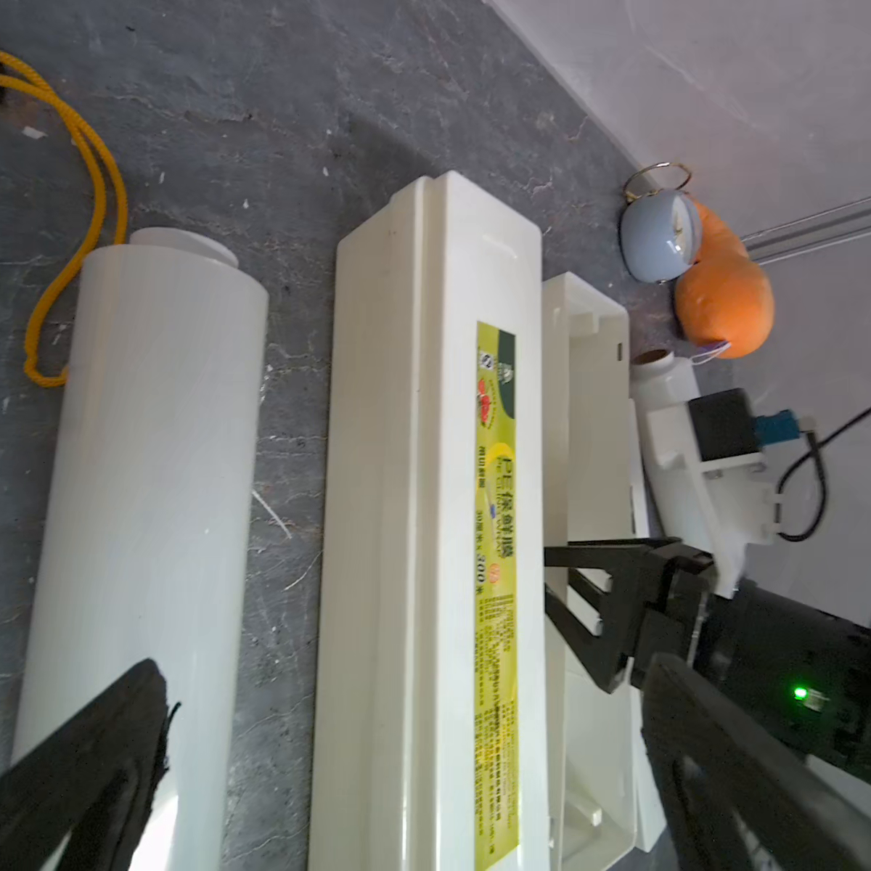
Q: how far r the fingers from the roll at (143, 560)
In cm, please. Return JSON.
A: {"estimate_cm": 10.1}
